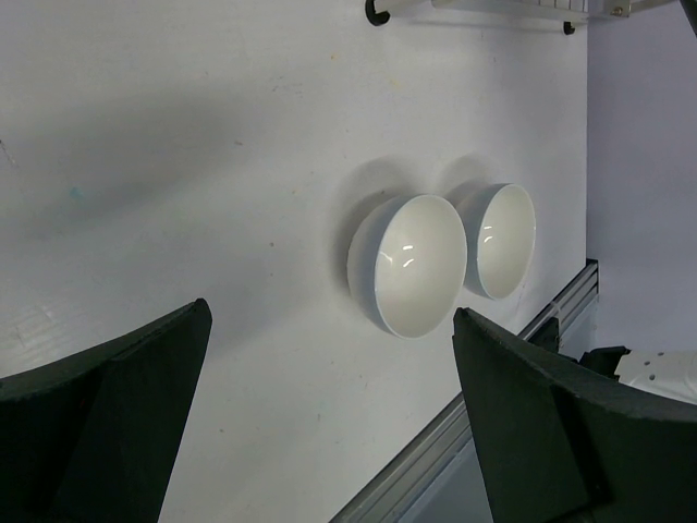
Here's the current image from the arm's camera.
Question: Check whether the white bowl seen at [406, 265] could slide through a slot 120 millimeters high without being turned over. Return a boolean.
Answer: True

